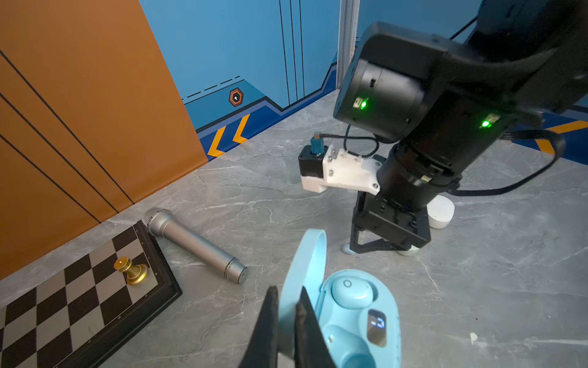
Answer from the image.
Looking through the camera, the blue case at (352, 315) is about 0.105 meters away.
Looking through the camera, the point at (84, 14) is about 0.328 meters away.
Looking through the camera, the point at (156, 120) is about 0.462 meters away.
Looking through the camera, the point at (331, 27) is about 0.687 meters away.
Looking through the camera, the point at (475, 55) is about 0.141 meters away.
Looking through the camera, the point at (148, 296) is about 0.295 meters away.
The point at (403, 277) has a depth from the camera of 0.313 meters.
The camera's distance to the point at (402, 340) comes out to 0.262 meters.
